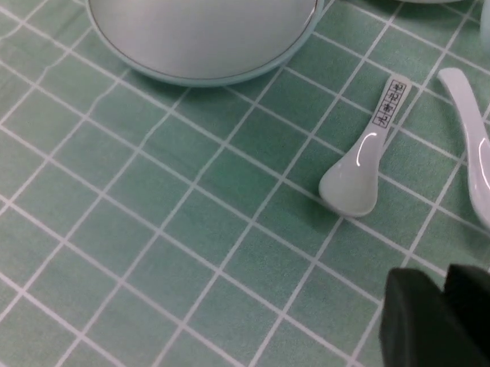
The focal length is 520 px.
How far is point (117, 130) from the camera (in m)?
0.37
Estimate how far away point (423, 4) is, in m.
0.42
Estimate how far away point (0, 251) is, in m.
0.34
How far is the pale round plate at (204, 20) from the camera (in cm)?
39.2
